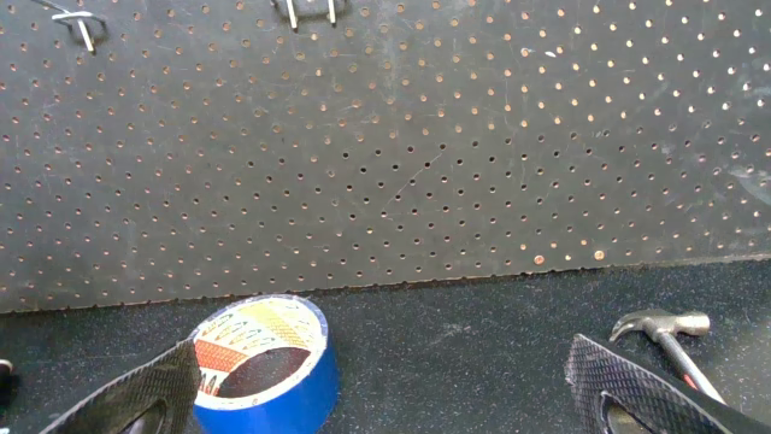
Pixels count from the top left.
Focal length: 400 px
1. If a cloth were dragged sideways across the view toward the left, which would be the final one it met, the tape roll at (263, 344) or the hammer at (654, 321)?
the tape roll
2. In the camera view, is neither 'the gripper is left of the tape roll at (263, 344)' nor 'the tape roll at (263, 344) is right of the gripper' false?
no
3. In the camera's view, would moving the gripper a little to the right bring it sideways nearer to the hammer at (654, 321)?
yes
